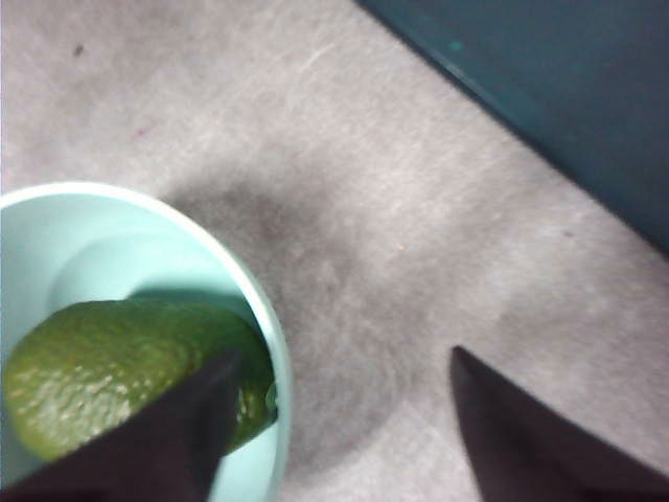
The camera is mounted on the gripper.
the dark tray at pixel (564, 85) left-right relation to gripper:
Right.
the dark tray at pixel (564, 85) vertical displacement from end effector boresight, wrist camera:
7 centimeters up.
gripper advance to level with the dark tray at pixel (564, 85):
6 centimeters.
